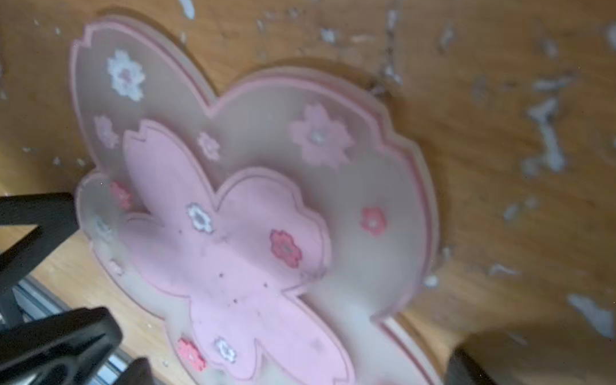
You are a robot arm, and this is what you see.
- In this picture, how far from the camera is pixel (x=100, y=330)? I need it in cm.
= 12.9
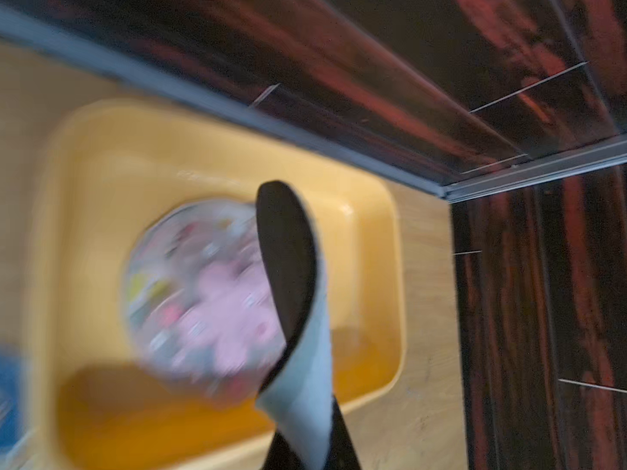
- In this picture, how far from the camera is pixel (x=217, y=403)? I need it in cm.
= 27.8
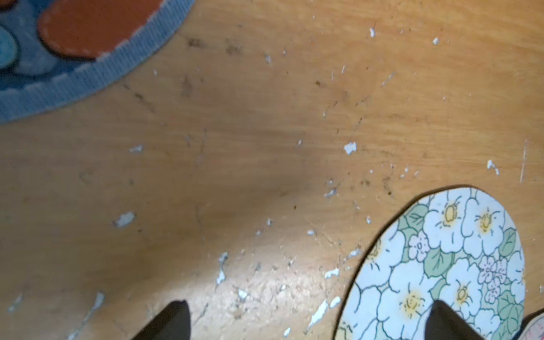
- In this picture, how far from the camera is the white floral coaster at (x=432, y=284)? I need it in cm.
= 17.5
